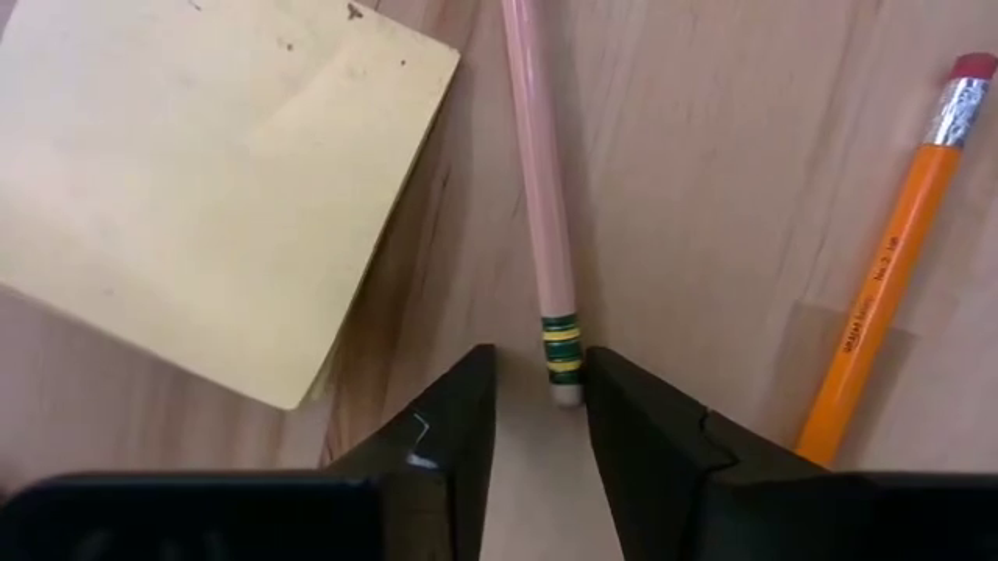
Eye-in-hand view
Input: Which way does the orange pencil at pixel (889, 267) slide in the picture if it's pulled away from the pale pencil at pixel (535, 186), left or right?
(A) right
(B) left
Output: (A)
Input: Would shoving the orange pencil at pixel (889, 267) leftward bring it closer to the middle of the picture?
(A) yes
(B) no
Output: (A)
